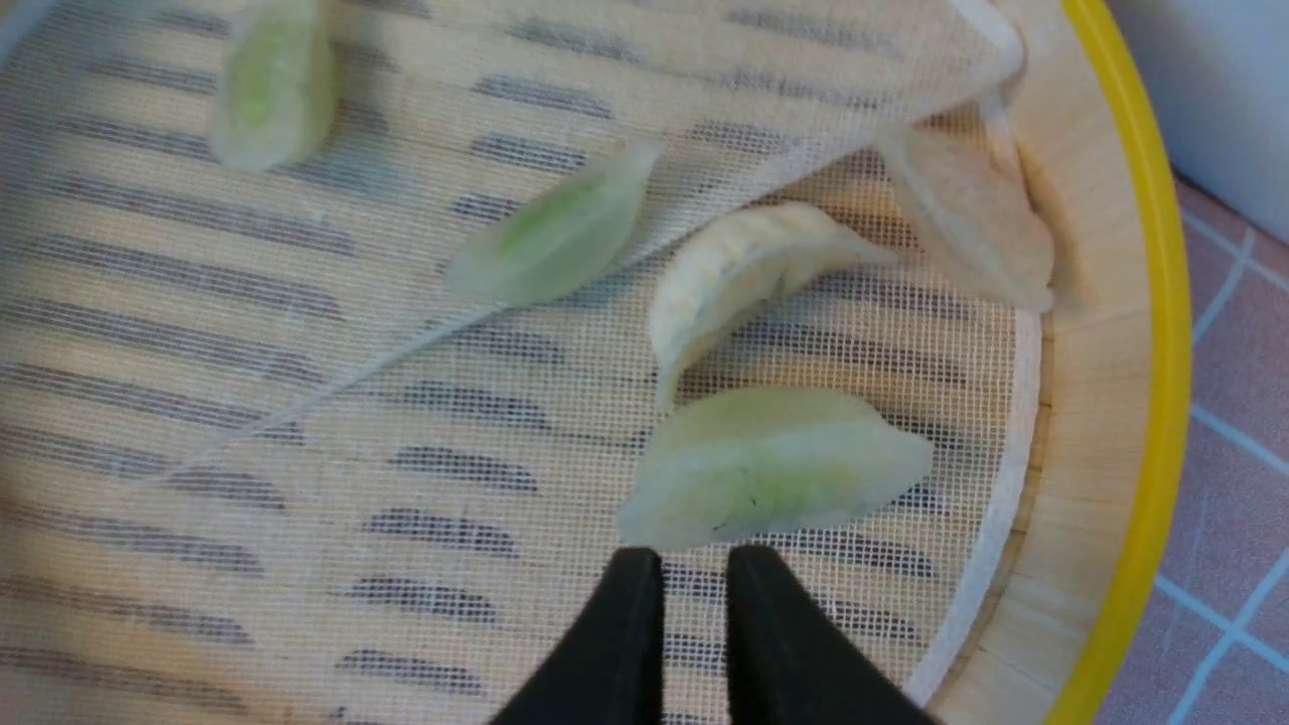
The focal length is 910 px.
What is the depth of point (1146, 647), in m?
0.206
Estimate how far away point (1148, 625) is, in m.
0.207
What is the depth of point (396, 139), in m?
0.199
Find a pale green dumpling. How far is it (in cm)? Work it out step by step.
Position in the image: (771, 459)
Opposite edges: (635, 479), (921, 438)
Size in the image = √((921 - 635)² + (479 - 438)²) = 289 px
Real size ≈ 6.1 cm
Distance from the camera = focal length · real size / size in the image = 910 · 6.1 / 289 = 19.2 cm
